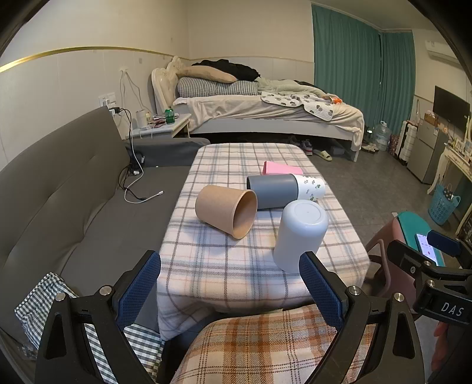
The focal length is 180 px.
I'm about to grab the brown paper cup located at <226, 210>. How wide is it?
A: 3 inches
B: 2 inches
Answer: A
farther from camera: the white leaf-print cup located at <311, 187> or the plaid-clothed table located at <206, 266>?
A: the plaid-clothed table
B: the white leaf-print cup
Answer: B
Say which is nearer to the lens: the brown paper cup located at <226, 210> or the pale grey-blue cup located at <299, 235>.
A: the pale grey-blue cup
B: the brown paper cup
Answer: A
